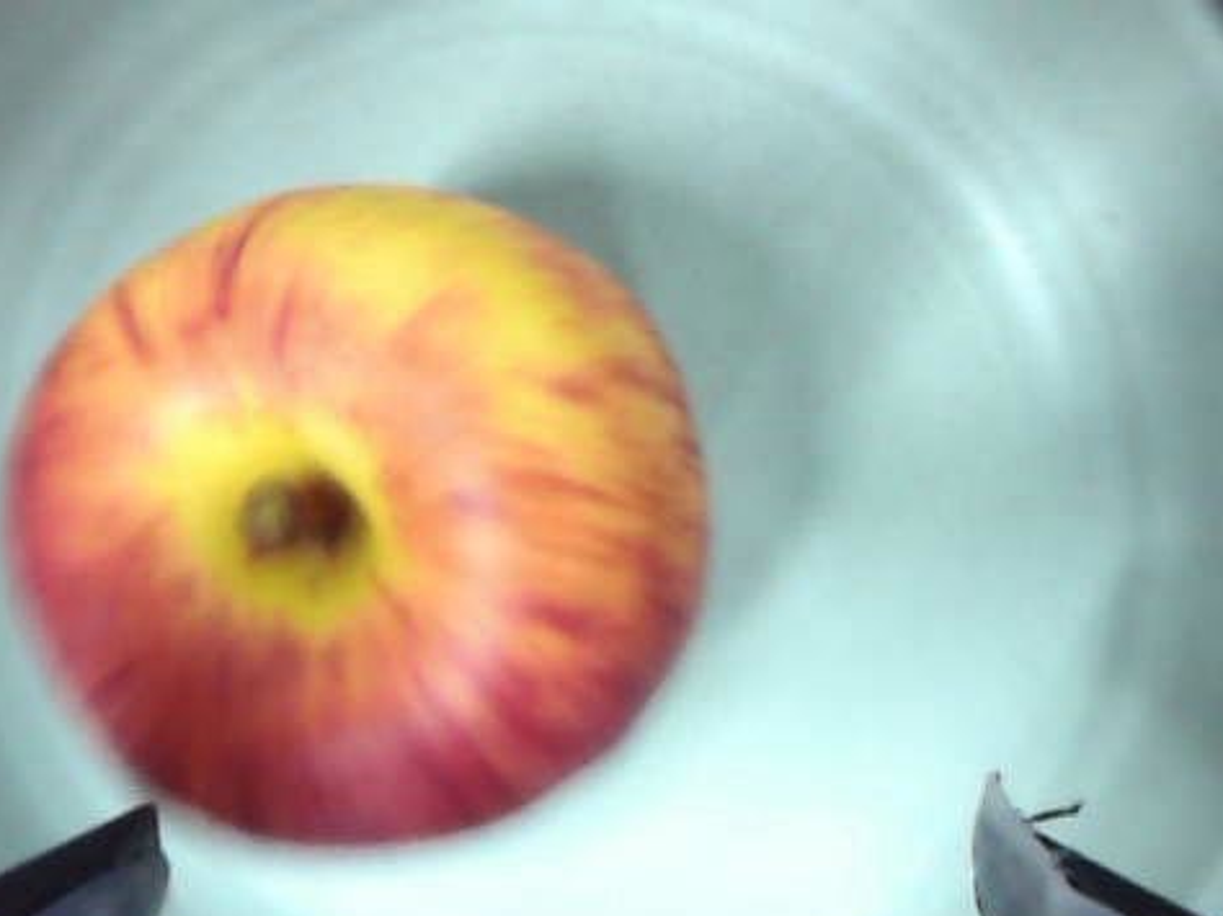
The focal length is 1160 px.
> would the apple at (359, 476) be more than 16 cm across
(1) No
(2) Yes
(1) No
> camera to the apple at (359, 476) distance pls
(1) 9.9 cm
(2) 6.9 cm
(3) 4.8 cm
(1) 9.9 cm
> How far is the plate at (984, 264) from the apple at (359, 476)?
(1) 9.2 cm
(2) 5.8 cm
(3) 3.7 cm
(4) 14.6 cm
(1) 9.2 cm
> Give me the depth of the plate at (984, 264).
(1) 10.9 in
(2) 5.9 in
(2) 5.9 in
